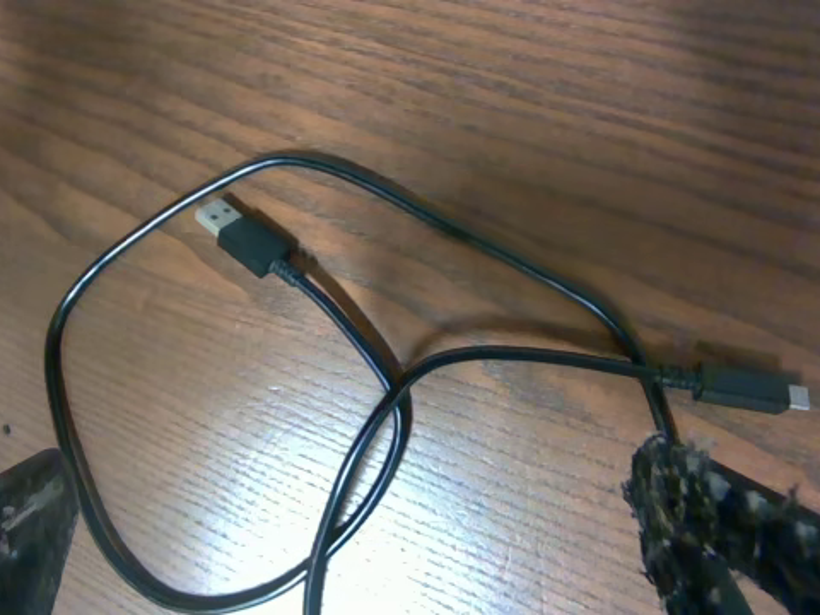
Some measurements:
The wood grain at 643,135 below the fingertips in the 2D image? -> no
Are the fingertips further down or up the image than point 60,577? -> up
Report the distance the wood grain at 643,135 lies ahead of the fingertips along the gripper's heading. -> ~9.9cm
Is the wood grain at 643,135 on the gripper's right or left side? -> right
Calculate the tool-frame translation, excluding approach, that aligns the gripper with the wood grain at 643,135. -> right by 9.0cm, up by 4.9cm
